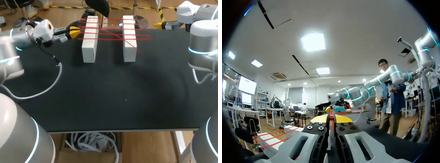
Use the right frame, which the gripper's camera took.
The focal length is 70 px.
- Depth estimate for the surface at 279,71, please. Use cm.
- 299.5 cm
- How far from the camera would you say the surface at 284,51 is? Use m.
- 1.818 m
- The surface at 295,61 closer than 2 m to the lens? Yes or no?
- no
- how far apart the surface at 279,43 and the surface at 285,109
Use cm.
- 240.6 cm
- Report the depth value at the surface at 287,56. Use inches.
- 82.0 in
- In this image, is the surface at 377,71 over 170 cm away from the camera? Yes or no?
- yes
